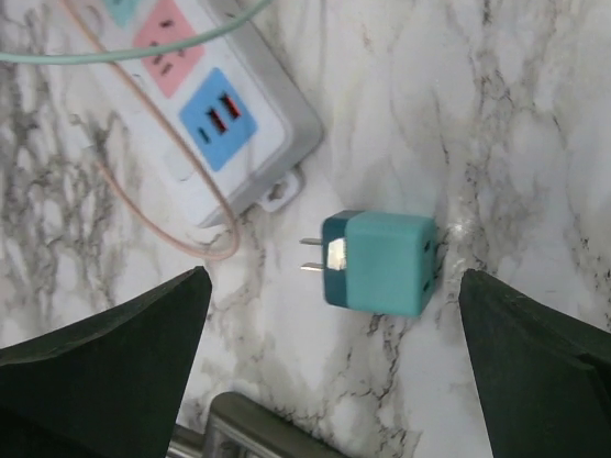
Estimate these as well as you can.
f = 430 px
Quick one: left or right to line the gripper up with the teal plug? right
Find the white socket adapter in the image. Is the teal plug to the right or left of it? right
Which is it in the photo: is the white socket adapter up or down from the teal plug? up
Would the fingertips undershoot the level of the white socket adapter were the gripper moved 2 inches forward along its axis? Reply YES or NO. YES
